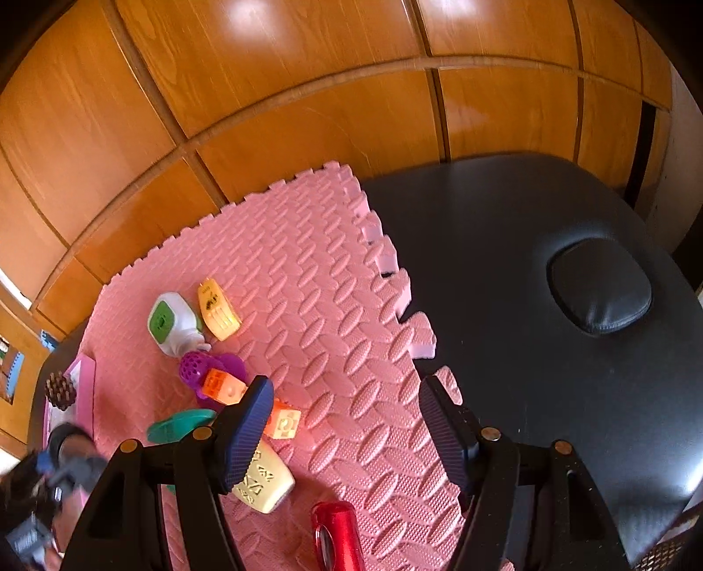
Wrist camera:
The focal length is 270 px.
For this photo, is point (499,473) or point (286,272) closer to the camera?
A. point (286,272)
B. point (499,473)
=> B. point (499,473)
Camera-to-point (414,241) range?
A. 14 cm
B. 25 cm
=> B. 25 cm
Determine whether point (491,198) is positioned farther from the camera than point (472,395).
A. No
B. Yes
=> B. Yes
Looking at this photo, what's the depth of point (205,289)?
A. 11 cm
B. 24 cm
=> B. 24 cm
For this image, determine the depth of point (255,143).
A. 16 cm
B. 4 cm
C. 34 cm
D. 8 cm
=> C. 34 cm
